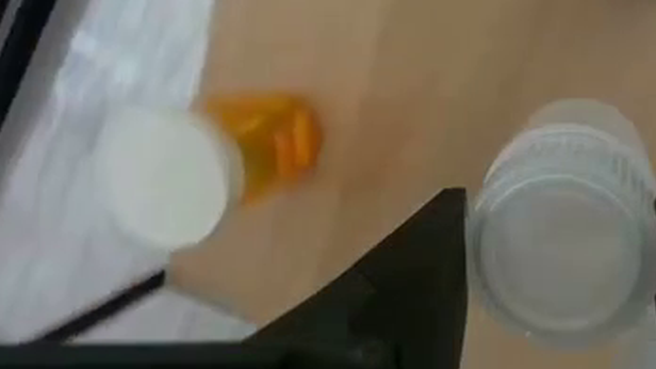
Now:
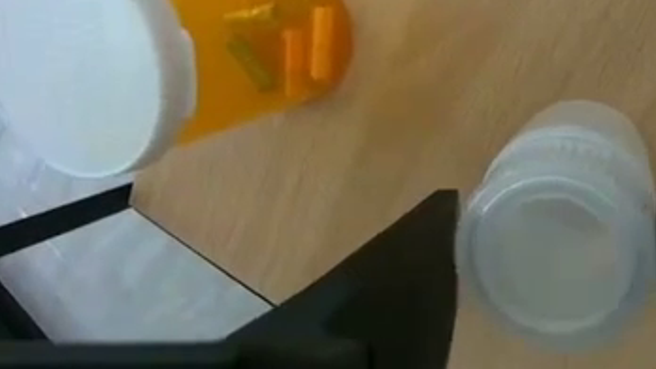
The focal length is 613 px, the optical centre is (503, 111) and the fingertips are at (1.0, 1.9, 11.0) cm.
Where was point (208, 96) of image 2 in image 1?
[246, 183]
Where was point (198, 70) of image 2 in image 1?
[240, 168]
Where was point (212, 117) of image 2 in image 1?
[247, 196]
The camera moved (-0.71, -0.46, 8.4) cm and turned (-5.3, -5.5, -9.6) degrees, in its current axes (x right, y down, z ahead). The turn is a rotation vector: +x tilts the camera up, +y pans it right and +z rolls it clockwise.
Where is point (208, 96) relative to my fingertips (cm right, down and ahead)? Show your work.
Same point in image 1: (246, 183)
Lens distortion: small
With the camera's turn undone = (246, 183) rotated by (5.3, 5.5, 9.6) degrees = (310, 87)
Disparity in x = 310 − 208 = 102 px
Pixels from centre = 310 − 503 = -193 px
Depth = (focal length × move right − pixels from centre × move ahead) ÷ disparity = (613 × (-0.71) − (-193) × 8.4) ÷ 102 = (-435.23 − (-1621.2)) ÷ 102 = 1185.97 ÷ 102 = 11.6 cm
Right of the camera = (x − centre x) × depth ÷ focal length = (208 − 503) × 11.6 ÷ 613 = -5.6 cm
Down from the camera = (y − centre y) × depth ÷ focal length = (96 − 111) × 11.6 ÷ 613 = -0.3 cm
From the fingertips = (right, down, depth) − fingertips = (-5.6, -0.3, 11.6) − (1.0, 1.9, 11.0) = (-6.6, -2.2, 0.6) cm
Between the fingers? no
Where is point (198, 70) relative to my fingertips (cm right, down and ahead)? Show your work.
Same point in image 1: (240, 168)
Lens distortion: small
With the camera's turn undone = (240, 168) rotated by (5.3, 5.5, 9.6) degrees = (306, 72)
Disparity in x = 306 − 198 = 108 px
Pixels from centre = 306 − 503 = -197 px
Depth = (focal length × move right − pixels from centre × move ahead) ÷ disparity = (613 × (-0.71) − (-197) × 8.4) ÷ 108 = (-435.23 − (-1654.8)) ÷ 108 = 1219.57 ÷ 108 = 11.3 cm
Right of the camera = (x − centre x) × depth ÷ focal length = (198 − 503) × 11.3 ÷ 613 = -5.6 cm
Down from the camera = (y − centre y) × depth ÷ focal length = (70 − 111) × 11.3 ÷ 613 = -0.8 cm
From the fingertips = (right, down, depth) − fingertips = (-5.6, -0.8, 11.3) − (1.0, 1.9, 11.0) = (-6.6, -2.7, 0.3) cm
Between the fingers? no
